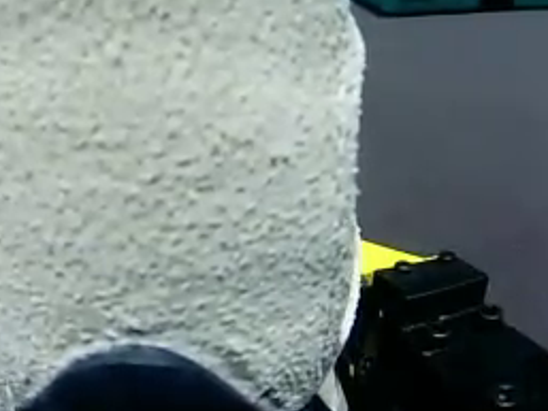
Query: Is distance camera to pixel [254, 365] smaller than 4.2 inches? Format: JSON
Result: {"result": true}
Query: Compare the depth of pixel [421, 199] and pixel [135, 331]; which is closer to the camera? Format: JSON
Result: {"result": "pixel [135, 331]"}
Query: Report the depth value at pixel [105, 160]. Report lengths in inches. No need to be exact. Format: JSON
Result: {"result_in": 2}
